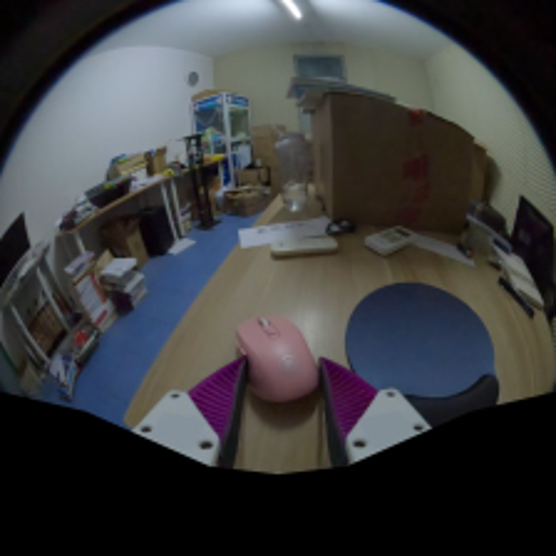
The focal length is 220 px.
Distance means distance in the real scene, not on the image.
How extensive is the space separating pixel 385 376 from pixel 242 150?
3.581 metres

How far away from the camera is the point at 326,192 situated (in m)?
0.523

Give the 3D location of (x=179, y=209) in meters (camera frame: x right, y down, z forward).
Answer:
(-1.161, -0.798, 2.290)

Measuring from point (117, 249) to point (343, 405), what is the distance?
225.8cm

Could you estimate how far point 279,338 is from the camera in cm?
17.4

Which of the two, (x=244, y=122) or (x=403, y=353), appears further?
(x=244, y=122)

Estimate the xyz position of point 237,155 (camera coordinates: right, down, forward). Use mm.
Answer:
(-651, -1922, 2988)

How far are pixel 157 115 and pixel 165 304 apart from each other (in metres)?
2.562

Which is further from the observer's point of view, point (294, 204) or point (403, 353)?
point (294, 204)

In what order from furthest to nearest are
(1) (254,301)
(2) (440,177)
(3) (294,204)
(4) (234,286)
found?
(3) (294,204) → (2) (440,177) → (4) (234,286) → (1) (254,301)

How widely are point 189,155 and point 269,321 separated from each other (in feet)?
8.574

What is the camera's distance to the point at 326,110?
366 mm

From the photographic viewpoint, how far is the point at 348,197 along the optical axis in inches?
17.62

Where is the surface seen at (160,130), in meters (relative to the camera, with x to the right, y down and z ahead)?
(-1.609, -2.000, 2.083)

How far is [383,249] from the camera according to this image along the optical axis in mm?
360

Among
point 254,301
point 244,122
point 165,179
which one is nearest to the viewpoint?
point 254,301

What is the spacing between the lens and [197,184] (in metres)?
2.335

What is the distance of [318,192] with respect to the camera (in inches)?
25.67

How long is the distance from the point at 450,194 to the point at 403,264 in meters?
0.291

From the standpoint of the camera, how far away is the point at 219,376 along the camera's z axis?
124mm

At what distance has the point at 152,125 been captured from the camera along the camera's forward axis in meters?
1.918

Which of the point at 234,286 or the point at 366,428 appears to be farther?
the point at 234,286

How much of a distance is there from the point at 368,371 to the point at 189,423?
0.577 feet
